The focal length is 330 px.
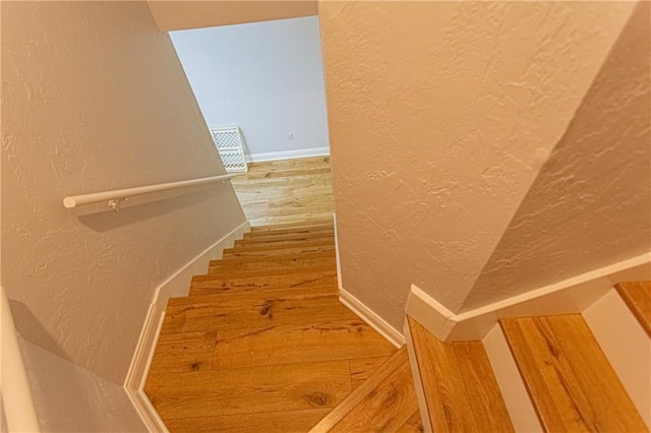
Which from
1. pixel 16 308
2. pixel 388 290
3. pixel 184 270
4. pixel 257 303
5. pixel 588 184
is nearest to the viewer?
pixel 588 184

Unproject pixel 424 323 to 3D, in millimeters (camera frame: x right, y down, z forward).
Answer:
(338, 366, 1118)

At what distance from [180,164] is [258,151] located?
10.7ft

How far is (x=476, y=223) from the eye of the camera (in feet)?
2.37

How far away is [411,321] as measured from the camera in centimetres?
116

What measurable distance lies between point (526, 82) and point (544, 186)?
0.18 meters

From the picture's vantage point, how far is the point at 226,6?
5.40 feet

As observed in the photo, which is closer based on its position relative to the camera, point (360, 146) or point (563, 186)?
point (563, 186)

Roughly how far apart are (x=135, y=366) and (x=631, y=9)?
159 centimetres

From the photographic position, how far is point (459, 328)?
1.01 meters

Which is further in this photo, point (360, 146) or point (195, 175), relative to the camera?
point (195, 175)

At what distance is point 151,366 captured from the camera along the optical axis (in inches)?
52.2

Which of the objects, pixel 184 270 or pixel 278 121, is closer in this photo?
pixel 184 270

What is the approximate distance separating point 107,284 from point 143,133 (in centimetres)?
74

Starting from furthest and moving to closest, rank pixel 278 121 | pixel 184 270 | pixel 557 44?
pixel 278 121, pixel 184 270, pixel 557 44

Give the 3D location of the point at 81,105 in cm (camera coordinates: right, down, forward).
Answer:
(-81, -37, 109)

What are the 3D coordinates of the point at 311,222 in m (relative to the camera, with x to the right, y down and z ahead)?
(-0.17, 0.07, 4.07)

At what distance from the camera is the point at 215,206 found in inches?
106

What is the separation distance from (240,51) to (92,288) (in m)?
3.69

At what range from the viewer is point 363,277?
4.30ft

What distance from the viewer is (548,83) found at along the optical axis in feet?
1.57

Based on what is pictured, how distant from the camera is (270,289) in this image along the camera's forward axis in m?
1.66

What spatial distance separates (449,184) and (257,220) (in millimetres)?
3802
